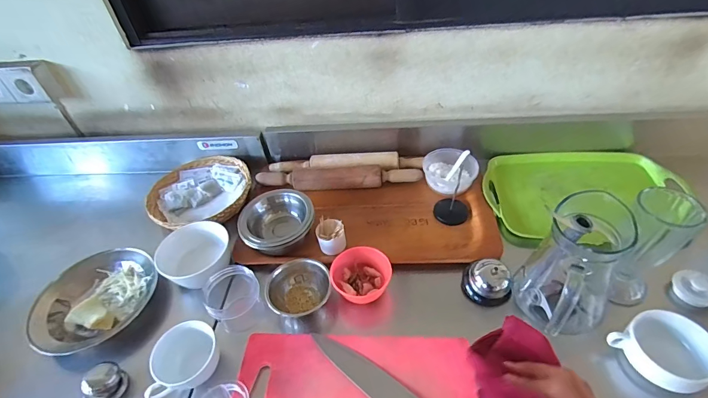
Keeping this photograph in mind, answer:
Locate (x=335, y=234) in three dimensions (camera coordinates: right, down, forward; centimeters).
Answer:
(-3.5, 6.7, 71.1)

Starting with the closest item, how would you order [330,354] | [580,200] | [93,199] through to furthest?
1. [580,200]
2. [330,354]
3. [93,199]

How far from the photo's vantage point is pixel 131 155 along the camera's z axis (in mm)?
974

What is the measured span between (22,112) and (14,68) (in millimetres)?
149

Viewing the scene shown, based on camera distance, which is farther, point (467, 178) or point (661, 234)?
point (467, 178)

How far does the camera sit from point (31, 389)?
0.625 meters

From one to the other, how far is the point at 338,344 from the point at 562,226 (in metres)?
0.373

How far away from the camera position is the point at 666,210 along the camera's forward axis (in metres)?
0.510

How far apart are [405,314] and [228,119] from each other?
35.70 inches

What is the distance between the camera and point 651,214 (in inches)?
20.03

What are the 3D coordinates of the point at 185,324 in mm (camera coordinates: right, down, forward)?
(-265, 197, 588)

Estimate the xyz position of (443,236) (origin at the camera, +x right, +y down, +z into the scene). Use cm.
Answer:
(17.7, 7.4, 74.4)

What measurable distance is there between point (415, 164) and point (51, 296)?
30.30 inches

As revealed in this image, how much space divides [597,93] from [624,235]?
44.7 cm

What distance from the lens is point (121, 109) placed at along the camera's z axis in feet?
3.191

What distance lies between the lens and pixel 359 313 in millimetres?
679

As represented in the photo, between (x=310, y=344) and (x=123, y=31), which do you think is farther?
(x=123, y=31)

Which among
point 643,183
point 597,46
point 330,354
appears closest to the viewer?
point 330,354

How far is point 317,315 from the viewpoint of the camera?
67.9 cm

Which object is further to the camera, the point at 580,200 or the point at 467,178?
the point at 467,178

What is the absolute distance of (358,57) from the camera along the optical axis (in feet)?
2.610

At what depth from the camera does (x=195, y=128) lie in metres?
0.970

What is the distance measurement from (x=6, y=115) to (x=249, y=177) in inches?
27.95
